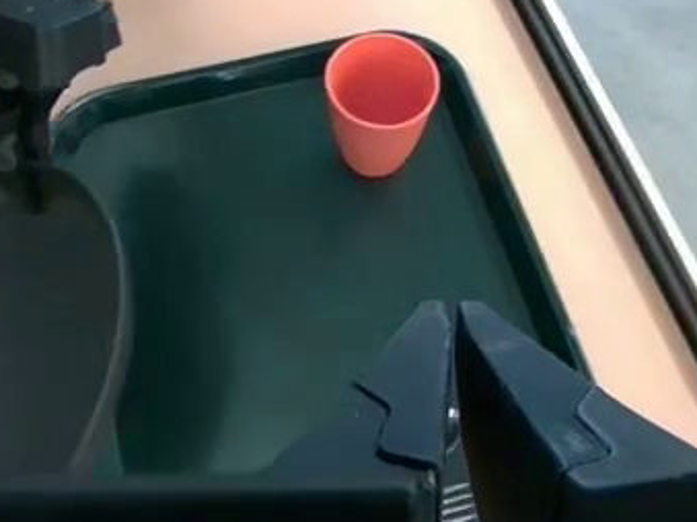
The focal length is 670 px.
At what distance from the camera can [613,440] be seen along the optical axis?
6.2 cm

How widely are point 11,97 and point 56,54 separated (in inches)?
2.14

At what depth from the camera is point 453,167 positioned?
0.569 meters

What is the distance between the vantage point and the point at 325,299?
20.67 inches

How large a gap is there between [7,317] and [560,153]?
1.438 ft

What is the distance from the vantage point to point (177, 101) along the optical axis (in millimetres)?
581

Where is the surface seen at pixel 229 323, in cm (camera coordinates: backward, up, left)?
(-51.7, -4.7, 8.9)

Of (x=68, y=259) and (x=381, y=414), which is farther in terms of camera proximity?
(x=68, y=259)

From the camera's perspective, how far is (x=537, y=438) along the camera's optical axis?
6.4 cm

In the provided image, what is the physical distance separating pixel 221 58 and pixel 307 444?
58.4cm

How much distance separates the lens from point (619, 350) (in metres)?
0.514

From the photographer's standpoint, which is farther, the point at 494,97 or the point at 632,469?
the point at 494,97

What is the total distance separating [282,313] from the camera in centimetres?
52.0

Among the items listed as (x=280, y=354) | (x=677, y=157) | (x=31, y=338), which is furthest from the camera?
(x=677, y=157)

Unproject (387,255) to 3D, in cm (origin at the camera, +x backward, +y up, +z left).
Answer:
(-53.9, 0.5, -3.3)

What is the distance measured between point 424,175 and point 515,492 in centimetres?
50.5

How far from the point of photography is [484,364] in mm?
84

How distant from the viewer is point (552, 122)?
585 mm

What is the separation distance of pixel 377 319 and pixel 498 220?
13.2 cm

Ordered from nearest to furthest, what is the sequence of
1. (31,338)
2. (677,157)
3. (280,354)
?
(31,338) < (280,354) < (677,157)

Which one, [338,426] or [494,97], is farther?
[494,97]

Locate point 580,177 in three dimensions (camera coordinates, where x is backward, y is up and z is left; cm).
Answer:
(-56.5, 7.3, -20.3)
